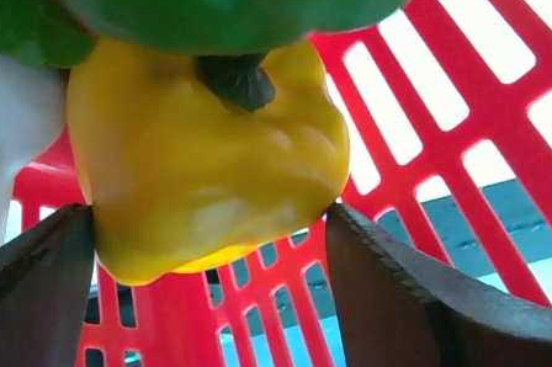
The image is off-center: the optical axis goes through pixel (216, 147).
<question>Give the vector from the gripper fingertips to the yellow pepper in centimeters, in the camera frame with x right, y down, z forward.</question>
<answer>(0.1, -1.2, -3.0)</answer>
